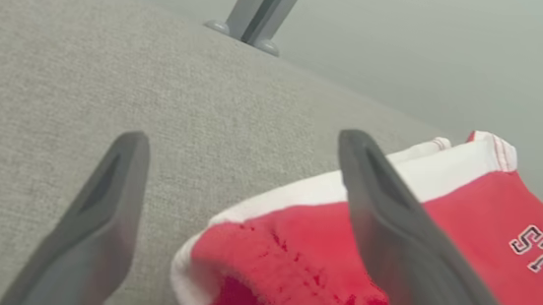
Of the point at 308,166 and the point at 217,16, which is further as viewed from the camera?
the point at 217,16

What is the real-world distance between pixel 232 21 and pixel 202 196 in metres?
0.472

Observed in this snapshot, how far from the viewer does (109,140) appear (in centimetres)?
19.5

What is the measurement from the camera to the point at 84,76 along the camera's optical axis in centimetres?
21.6

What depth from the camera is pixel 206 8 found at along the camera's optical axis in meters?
0.611

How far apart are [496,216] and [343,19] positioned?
1.384 ft

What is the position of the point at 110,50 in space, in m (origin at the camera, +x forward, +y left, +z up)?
(0.245, 0.083, 0.053)

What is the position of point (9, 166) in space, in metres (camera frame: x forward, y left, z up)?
(0.163, 0.090, -0.005)

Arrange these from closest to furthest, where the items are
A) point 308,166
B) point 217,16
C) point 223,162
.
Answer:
point 223,162 → point 308,166 → point 217,16

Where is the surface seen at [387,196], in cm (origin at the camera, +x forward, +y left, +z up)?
(8.6, -2.0, -0.8)

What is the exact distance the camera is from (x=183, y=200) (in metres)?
0.193

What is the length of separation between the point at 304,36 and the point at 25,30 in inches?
18.94

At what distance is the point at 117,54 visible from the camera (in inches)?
9.63

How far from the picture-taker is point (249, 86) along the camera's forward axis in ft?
0.964

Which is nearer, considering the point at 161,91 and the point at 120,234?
the point at 120,234

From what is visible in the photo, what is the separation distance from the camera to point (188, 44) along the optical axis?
297mm

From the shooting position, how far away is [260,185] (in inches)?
8.82

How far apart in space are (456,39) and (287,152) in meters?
0.509

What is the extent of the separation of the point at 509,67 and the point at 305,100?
0.513m

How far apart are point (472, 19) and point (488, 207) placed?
44.5 centimetres

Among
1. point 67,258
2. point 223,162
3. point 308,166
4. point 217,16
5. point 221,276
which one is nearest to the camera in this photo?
point 67,258

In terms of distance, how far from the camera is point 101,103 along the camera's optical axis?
0.209 metres

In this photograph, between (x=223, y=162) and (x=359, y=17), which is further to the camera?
(x=359, y=17)
